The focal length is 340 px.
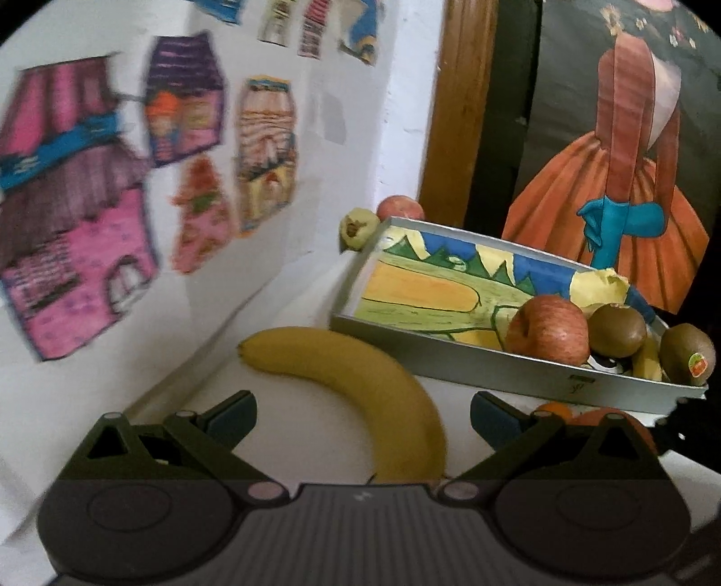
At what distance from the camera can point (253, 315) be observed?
245 mm

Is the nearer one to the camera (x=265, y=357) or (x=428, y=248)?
(x=265, y=357)

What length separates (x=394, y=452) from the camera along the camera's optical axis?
0.152 meters

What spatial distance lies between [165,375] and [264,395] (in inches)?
2.59

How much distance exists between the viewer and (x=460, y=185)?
0.465 m

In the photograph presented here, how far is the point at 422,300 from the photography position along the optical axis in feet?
1.030

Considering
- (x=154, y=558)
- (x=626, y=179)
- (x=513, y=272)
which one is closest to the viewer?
(x=154, y=558)

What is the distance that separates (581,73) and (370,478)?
79.6 cm

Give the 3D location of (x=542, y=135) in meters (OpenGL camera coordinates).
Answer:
(0.373, 0.371, -0.550)

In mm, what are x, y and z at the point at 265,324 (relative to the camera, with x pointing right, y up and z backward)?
(-78, -9, -258)

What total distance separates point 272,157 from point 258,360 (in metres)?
0.137

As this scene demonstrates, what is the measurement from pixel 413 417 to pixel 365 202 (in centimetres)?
35.6

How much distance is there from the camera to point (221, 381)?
7.85 inches

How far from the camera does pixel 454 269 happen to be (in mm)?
389

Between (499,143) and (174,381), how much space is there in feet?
2.287

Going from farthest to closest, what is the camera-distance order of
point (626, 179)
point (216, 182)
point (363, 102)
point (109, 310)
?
point (626, 179) → point (363, 102) → point (216, 182) → point (109, 310)

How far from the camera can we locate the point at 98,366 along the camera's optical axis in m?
0.108

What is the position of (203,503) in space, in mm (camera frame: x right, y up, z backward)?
(-31, -36, -51)

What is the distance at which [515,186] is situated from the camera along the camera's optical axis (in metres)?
0.627

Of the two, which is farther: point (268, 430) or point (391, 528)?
point (268, 430)

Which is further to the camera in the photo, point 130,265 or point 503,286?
point 503,286

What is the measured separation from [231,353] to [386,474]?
0.137 m

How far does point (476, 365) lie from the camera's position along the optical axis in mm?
212
